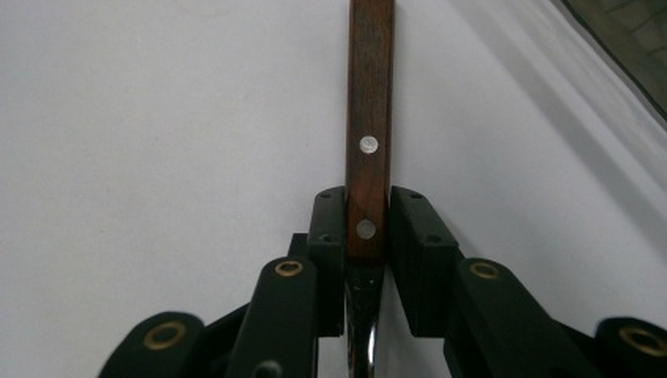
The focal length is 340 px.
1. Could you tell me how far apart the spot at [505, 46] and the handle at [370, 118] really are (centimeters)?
Approximately 7.0 cm.
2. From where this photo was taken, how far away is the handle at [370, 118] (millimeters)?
Approximately 90 mm.
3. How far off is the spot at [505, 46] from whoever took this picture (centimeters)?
Approximately 12.3 cm.
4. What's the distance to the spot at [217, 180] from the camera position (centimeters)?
Approximately 11.7 cm.
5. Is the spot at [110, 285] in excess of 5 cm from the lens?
Yes.
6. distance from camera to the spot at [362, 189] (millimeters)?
Approximately 89 mm.
